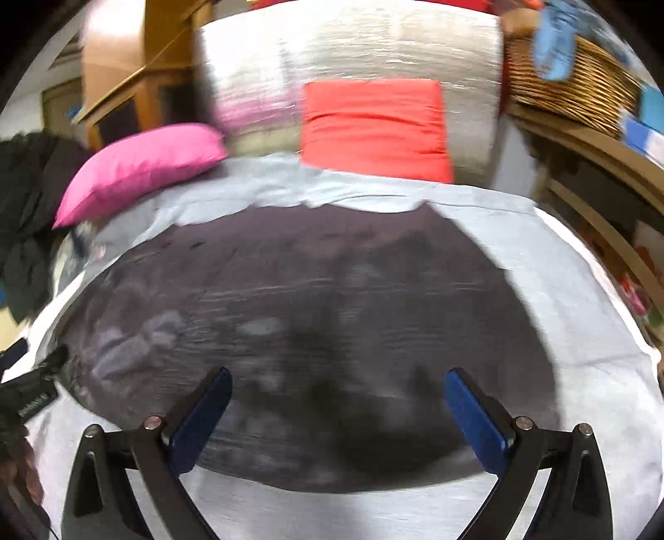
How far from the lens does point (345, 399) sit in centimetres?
13.4

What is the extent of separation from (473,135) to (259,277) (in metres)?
0.76

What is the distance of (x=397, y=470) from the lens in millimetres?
108

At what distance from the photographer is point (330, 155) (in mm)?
530

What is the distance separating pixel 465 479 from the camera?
0.11 m

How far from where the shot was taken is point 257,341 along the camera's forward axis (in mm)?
164

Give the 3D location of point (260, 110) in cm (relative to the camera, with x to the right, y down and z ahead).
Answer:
(-24.7, -58.8, 64.9)

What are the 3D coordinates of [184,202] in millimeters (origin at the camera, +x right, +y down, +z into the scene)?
(-264, -155, 368)

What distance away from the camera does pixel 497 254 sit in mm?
285

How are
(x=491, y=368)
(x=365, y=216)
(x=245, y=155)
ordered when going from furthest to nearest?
(x=245, y=155) → (x=365, y=216) → (x=491, y=368)

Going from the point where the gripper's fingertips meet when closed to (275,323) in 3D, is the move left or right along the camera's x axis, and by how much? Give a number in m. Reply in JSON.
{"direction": "left", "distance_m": 0.044}

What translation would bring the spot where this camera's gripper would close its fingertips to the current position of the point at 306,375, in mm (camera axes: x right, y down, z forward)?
(-19, 13, 16)

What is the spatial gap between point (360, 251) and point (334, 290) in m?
0.06

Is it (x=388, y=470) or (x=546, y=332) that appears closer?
(x=388, y=470)

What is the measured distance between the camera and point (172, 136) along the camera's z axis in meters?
0.33

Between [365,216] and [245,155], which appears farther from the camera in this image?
[245,155]

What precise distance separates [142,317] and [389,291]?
0.725 feet

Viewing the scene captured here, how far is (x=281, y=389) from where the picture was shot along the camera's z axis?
14.0cm

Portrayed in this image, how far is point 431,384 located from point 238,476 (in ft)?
0.41

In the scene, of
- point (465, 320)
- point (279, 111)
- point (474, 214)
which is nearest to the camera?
point (465, 320)

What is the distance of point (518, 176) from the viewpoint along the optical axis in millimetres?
624

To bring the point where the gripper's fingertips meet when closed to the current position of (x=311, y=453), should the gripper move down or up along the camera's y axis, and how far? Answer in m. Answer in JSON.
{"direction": "down", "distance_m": 0.050}

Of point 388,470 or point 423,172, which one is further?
point 423,172

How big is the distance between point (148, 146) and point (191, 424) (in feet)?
1.56

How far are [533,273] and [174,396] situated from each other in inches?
15.49

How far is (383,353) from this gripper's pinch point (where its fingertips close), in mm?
38

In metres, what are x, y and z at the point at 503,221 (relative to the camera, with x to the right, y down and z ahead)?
(0.285, -0.120, 0.356)
